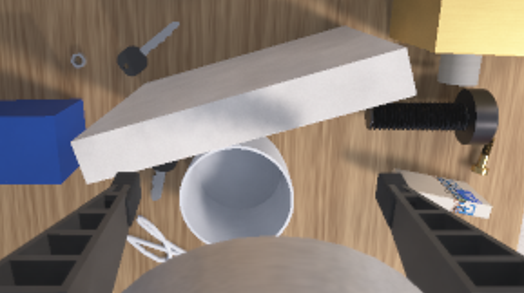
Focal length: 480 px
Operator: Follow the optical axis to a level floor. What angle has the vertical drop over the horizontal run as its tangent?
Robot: 72 deg.
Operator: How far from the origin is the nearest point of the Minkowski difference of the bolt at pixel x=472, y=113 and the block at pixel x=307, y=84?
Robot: 3.2 centimeters.
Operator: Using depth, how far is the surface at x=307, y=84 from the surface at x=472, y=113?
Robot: 16.8 centimeters.
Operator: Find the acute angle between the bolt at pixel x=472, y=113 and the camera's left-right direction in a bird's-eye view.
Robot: 1 deg.
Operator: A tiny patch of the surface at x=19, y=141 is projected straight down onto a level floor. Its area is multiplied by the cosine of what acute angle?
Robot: 0 deg.
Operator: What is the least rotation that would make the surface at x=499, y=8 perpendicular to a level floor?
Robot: 90 deg.
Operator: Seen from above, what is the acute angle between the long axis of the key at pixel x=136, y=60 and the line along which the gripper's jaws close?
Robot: 38 deg.
